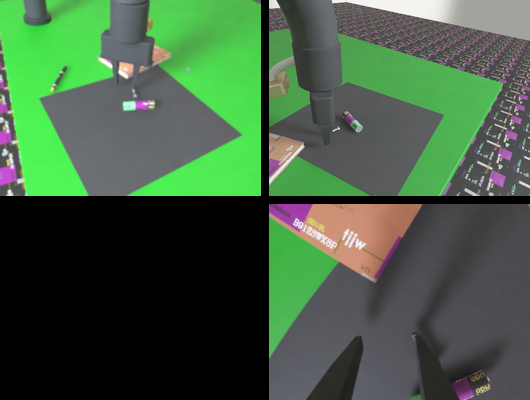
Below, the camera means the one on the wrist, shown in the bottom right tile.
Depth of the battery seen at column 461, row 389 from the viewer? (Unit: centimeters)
It's 13.9 centimeters away.

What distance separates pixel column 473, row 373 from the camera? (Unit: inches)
Roughly 6.0 inches from the viewpoint.

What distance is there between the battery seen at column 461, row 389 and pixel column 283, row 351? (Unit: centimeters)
15.0 centimeters

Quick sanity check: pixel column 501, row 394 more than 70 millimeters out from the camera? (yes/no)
Yes.

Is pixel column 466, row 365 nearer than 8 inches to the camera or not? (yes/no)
Yes.

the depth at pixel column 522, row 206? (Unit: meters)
Depth: 0.103 meters.

